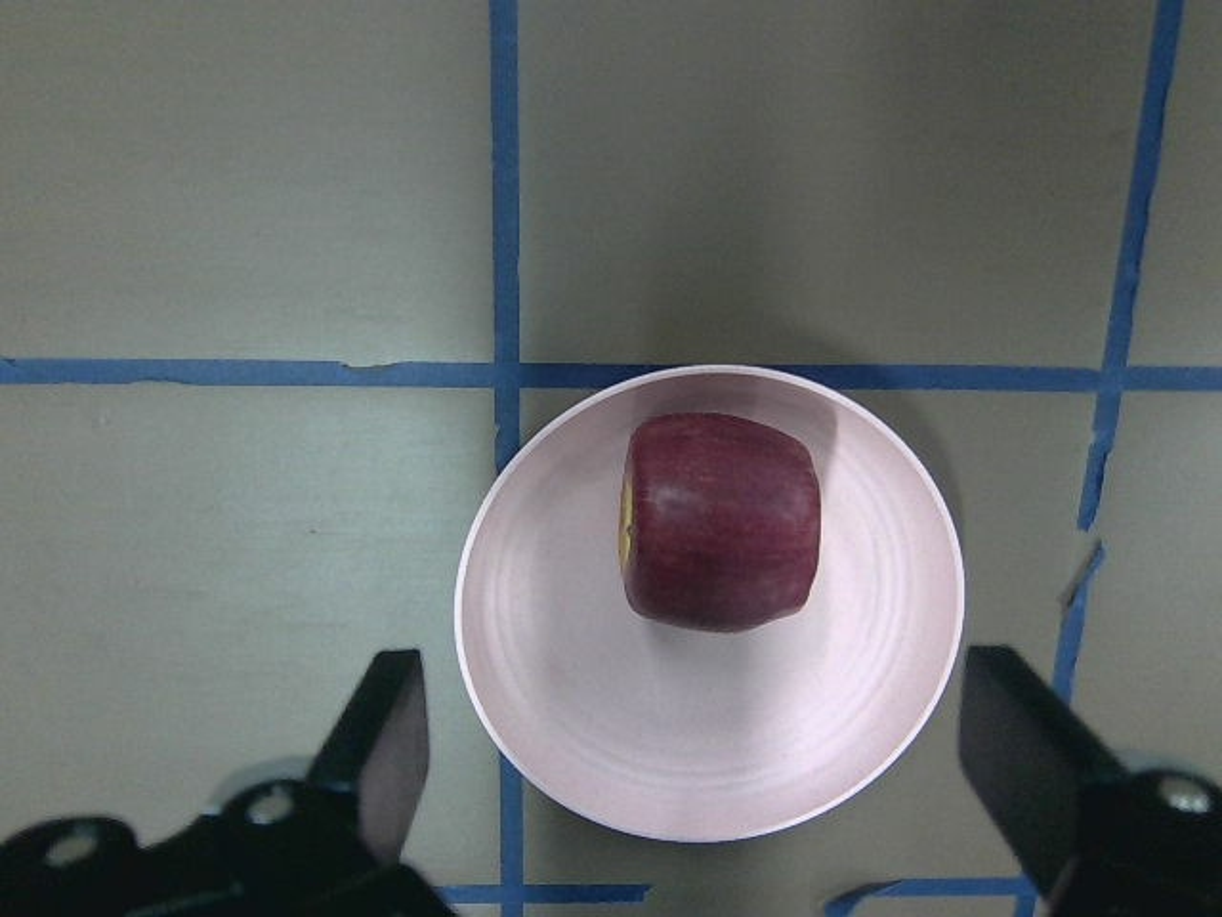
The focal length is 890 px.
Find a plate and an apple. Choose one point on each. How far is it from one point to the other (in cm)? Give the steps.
Plate: pixel (673, 734), depth ≈ 38.1 cm
Apple: pixel (718, 497), depth ≈ 28.3 cm
Offset across the image ≈ 10.6 cm
Depth offset = 38.1 - 28.3 = 9.8 cm
Distance = √(offset across the image² + depth offset²) = √(10.6² + 9.8²) = 14.4 cm
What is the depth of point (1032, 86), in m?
0.325
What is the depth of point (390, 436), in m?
0.350
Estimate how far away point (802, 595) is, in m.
0.294
